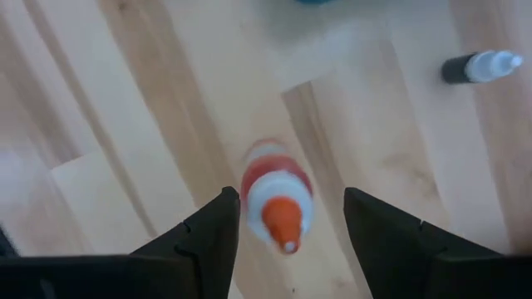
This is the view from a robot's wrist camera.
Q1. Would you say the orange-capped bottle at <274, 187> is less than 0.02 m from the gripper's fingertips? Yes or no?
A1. Yes.

